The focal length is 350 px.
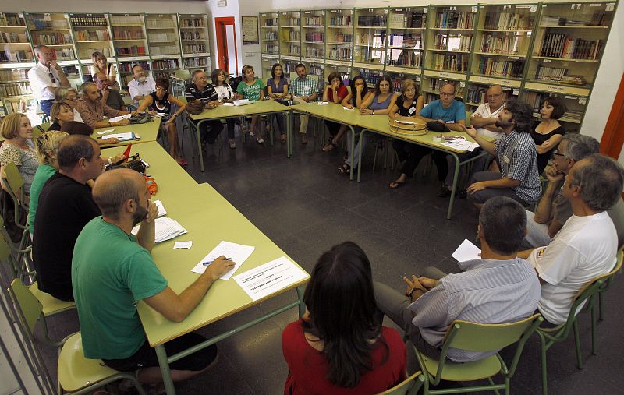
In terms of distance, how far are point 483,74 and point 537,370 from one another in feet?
17.6

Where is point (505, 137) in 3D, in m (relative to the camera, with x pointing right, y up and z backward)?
(1.86, 0.58, -3.42)

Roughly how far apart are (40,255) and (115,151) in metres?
2.16

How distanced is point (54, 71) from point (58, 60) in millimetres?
3094

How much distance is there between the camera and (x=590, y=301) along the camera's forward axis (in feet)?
6.88

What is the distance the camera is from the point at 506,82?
5.76 meters

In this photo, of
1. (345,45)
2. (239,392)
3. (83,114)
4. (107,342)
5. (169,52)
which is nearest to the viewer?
(107,342)

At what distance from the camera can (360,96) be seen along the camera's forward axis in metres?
5.88

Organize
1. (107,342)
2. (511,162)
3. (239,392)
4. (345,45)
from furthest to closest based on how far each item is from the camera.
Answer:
(345,45), (511,162), (239,392), (107,342)

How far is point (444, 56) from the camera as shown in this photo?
22.1ft

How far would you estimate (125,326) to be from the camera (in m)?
1.56

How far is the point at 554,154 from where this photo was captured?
265 cm

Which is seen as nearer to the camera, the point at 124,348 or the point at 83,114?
the point at 124,348

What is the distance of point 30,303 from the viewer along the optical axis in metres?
1.58

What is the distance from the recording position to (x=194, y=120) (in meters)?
5.25

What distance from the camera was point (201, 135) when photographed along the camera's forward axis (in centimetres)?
598

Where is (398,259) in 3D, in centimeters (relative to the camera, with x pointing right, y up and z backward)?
(79, -57, -324)

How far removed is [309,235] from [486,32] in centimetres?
506

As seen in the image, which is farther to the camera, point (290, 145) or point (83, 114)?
point (290, 145)

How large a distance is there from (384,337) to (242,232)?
127 cm

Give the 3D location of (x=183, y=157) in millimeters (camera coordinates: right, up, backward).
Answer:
(-2088, 647, -5773)

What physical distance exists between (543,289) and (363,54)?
24.1 feet

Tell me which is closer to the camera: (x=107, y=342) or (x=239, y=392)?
(x=107, y=342)
